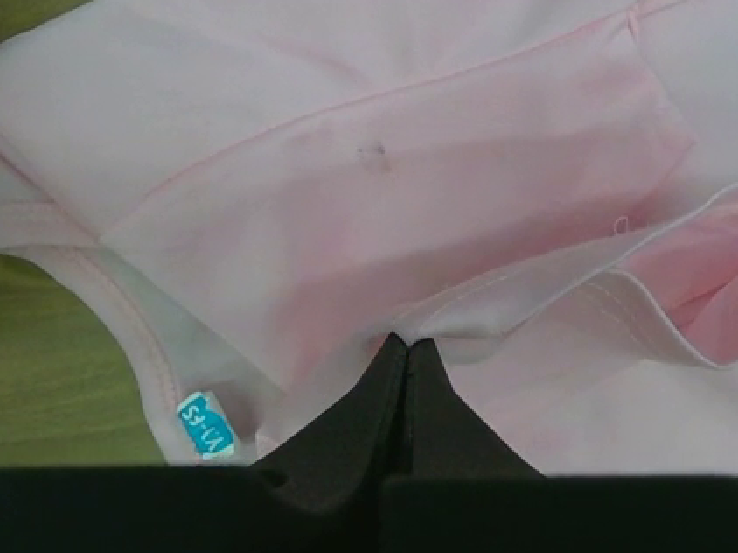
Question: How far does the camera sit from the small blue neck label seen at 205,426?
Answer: It's about 237 millimeters away.

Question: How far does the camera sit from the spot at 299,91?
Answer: It's about 221 millimeters away.

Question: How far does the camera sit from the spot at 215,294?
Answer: It's about 234 millimeters away.

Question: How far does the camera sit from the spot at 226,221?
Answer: It's about 229 millimeters away.

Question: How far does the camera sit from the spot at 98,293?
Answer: It's about 239 millimeters away.

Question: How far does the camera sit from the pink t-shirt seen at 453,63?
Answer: It's about 214 millimeters away.

